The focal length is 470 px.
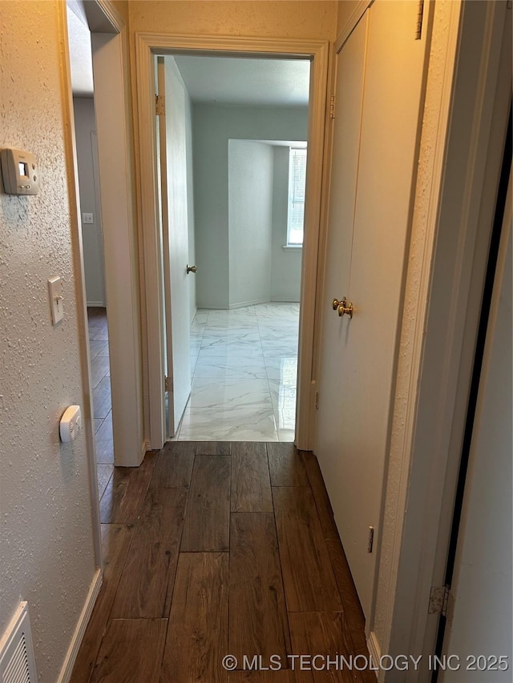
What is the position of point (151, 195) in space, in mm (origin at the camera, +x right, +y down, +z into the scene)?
(-505, -704, 2287)

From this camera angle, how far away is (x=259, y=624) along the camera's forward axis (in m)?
1.55

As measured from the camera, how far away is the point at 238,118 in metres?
5.68

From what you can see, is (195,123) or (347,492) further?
(195,123)

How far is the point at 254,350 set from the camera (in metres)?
4.52

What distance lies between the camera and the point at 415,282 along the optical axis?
1166mm

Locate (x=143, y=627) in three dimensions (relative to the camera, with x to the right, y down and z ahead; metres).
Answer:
(-0.36, 0.92, 1.52)

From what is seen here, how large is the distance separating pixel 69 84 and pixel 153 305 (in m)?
1.22

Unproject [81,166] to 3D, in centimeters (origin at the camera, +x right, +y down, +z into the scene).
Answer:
(-212, -212, 573)

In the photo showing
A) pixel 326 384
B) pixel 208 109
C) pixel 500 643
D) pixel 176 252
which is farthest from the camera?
pixel 208 109

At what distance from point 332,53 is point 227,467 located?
2057 mm

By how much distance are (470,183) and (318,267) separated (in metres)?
1.38

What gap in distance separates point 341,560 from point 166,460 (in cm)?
108

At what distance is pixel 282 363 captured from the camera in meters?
4.17

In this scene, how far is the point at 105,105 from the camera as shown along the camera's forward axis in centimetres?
207

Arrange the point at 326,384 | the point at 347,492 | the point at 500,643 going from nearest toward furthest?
the point at 500,643, the point at 347,492, the point at 326,384

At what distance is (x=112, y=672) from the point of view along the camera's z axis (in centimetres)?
138

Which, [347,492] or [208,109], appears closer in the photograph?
[347,492]

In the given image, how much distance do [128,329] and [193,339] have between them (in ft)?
8.33

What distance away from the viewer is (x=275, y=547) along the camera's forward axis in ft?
6.23

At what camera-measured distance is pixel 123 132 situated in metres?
2.10

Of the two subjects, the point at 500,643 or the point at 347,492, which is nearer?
the point at 500,643

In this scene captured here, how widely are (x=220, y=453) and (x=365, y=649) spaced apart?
1.31 m
